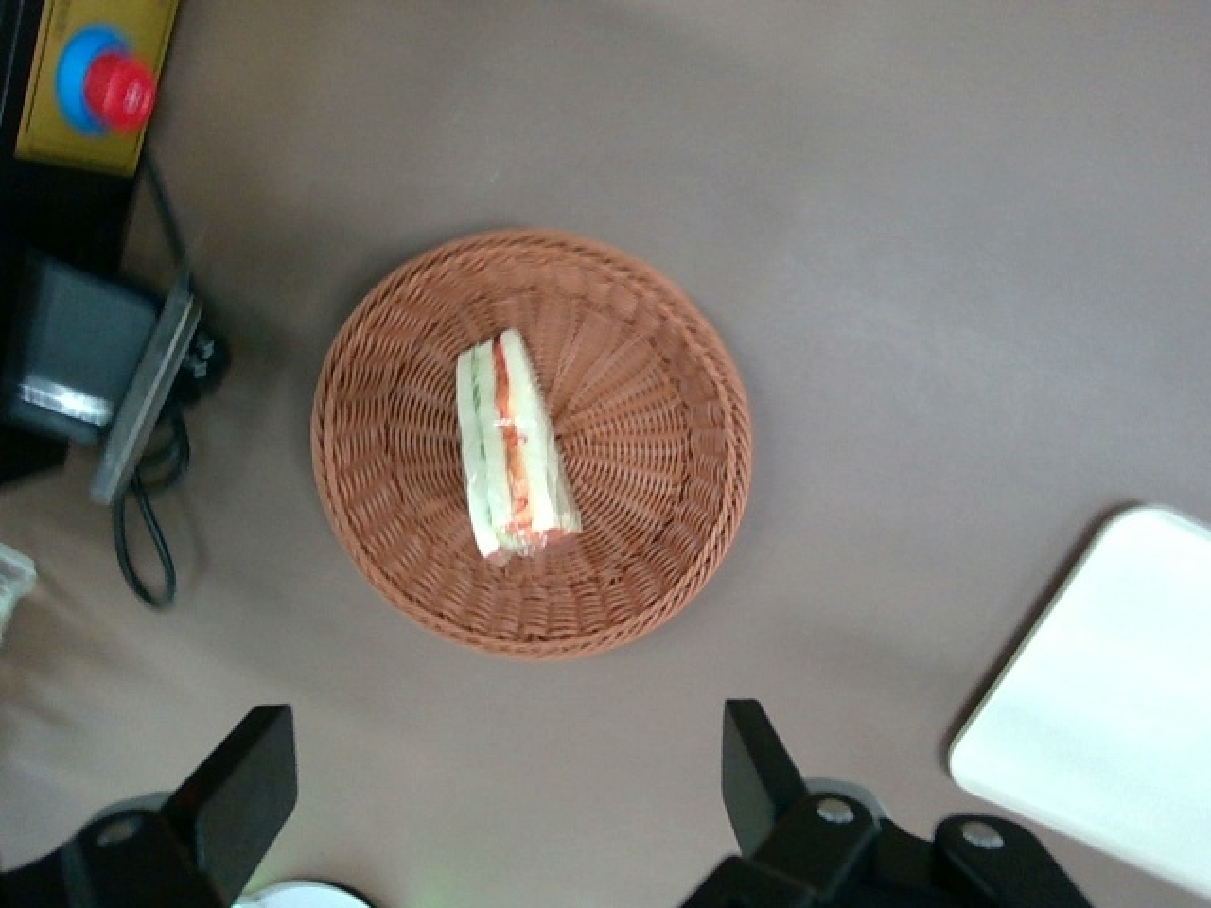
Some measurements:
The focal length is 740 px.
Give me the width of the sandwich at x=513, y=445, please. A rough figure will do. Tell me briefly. Something like 58 mm.
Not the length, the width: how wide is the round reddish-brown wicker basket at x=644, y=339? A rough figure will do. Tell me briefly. Looks like 293 mm.
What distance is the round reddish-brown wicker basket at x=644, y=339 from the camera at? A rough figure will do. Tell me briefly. 502 mm from the camera.
